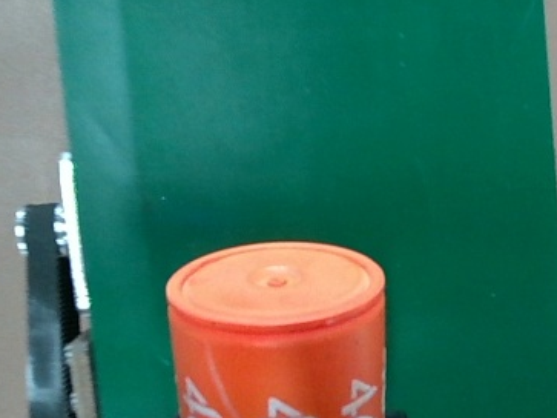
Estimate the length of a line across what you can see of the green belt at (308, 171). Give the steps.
Physical span: about 14.6 cm
Endpoints: (77, 188), (554, 153)
Span in pixels = sqrt((554 - 77)^2 + (188 - 153)^2) = 478 px
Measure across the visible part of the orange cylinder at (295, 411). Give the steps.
Physical span: about 4.2 cm
Endpoints: (180, 415), (384, 409)
Span in pixels = sqrt((384 - 180)^2 + (415 - 409)^2) = 204 px
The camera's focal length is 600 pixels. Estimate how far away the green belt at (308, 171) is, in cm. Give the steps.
Depth = focal length * physical span / span in pixels = 600 * 14.6 / 478 = 18.3 cm
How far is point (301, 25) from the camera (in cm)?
17.8
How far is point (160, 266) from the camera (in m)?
0.176
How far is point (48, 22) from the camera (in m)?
0.235
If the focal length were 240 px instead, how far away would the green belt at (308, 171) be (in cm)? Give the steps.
Depth = focal length * physical span / span in pixels = 240 * 14.6 / 478 = 7.3 cm
